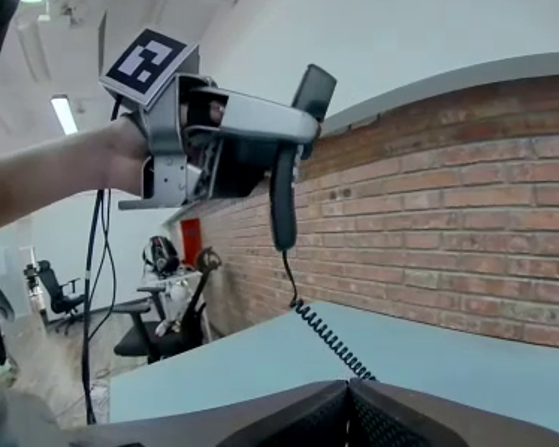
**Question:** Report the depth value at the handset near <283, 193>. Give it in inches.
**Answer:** 8.1 inches

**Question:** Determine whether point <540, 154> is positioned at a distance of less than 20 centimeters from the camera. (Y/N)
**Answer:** N

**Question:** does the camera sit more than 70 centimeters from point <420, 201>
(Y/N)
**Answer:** N

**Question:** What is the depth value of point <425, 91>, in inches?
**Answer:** 18.6 inches

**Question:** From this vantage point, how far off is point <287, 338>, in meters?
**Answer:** 0.632 meters

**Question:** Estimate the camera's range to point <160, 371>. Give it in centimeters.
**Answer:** 53.6 centimeters

